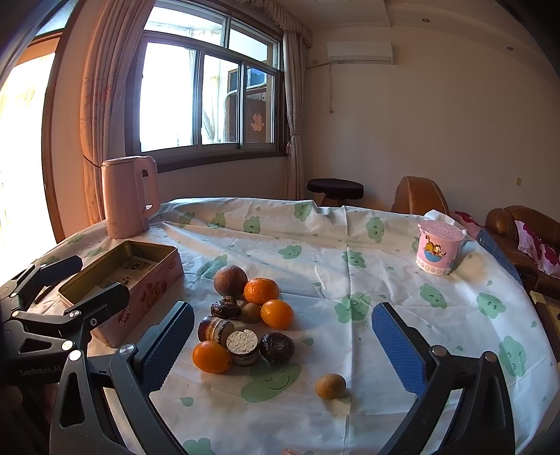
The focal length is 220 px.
Query: Say the depth of the small kiwi-like fruit at (250,312). I need it in mm.
Result: approx. 246 millimeters
Query: Please estimate how far the small kiwi-like fruit at (250,312) lies from the brown round fruit at (230,281). I need it in mm.
Result: approx. 51 millimeters
Query: camera to the cloud-print cloth at (350,245) distance pls
I need it in mm.
Result: approx. 449 millimeters
Query: Tell me how far it is between the cloud-print cloth at (350,245) and point (258,396). I need it in mm.
Result: approx. 360 millimeters
Query: Is the pink lidded cup at (439,250) farther from the camera than the brown round fruit at (230,281)? Reply YES or NO.
Result: YES
Query: What's the distance to point (173,216) from the camera position? I need it in mm.
Result: approx. 542 millimeters
Query: Judging from the image, how far is the pink lidded cup at (439,250) from point (171,88)? I need it in mm.
Result: approx. 1742 millimeters
